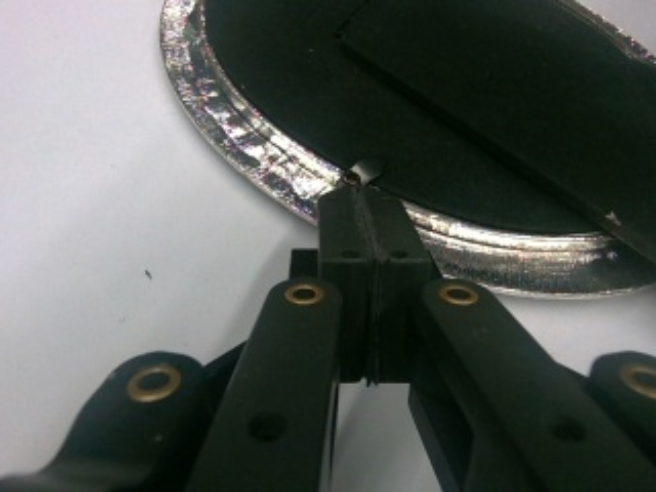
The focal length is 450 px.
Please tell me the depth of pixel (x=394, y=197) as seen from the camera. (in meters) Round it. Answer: approx. 0.10 meters
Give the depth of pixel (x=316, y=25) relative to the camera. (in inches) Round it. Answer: approx. 5 inches
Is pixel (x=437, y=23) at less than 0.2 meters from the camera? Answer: yes
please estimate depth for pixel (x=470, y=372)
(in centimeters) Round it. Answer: approx. 5 centimeters
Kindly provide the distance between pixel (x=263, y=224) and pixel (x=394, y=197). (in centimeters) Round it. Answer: approx. 3 centimeters
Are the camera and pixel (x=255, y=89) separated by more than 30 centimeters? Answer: no
